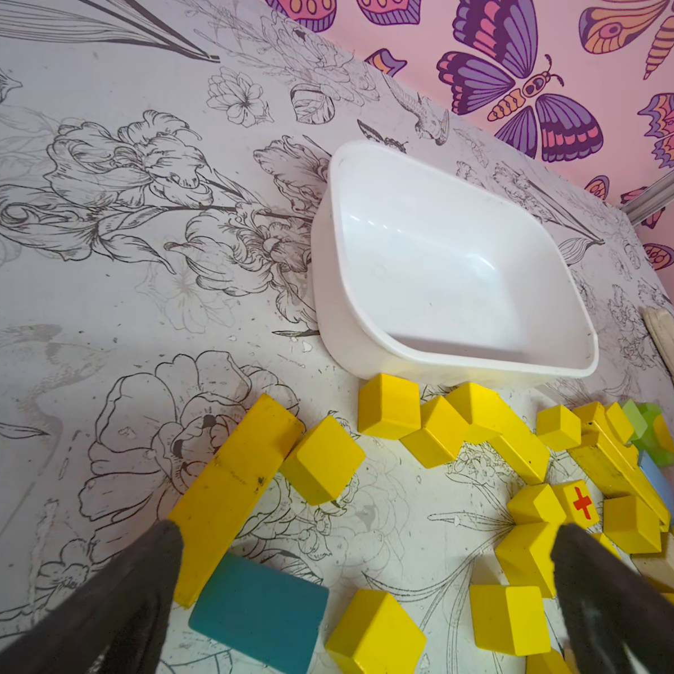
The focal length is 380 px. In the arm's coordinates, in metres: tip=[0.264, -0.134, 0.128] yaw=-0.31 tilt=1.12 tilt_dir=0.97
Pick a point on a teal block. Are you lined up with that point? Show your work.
Teal block: at (257, 613)
Spot straight below the gripper: (253, 566)
Error right in the image ≈ 0.002 m
Error up in the image ≈ -0.017 m
Image right, in the arm's axes = (cos(yaw), sin(yaw)) = (cos(-0.31), sin(-0.31)) = (0.952, -0.305)
Image up, in the arm's axes = (-sin(yaw), cos(yaw)) = (0.305, 0.952)
Move = error right × image right + error up × image up = 0.002 × (0.952, -0.305) + (-0.017) × (0.305, 0.952) = (-0.003, -0.017) m
Goal = tip + move = (0.264, -0.134) + (-0.003, -0.017) = (0.261, -0.151) m
Distance to move = √((-0.003)² + (-0.017)²) = 0.017 m
Lined up (within 0.02 m)? 0.017 < 0.02, so yes
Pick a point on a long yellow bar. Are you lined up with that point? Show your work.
Long yellow bar: at (233, 484)
Spot straight below the gripper: (253, 566)
Error right in the image ≈ -0.014 m
Error up in the image ≈ 0.031 m
Image right, in the arm's axes = (cos(yaw), sin(yaw)) = (cos(-0.31), sin(-0.31)) = (0.952, -0.305)
Image up, in the arm's axes = (-sin(yaw), cos(yaw)) = (0.305, 0.952)
Move = error right × image right + error up × image up = -0.014 × (0.952, -0.305) + 0.031 × (0.305, 0.952) = (-0.004, 0.034) m
Goal = tip + move = (0.264, -0.134) + (-0.004, 0.034) = (0.260, -0.100) m
Distance to move = √((-0.004)² + 0.034²) = 0.034 m
Lined up (within 0.02 m)? 0.034 ≥ 0.02, so no
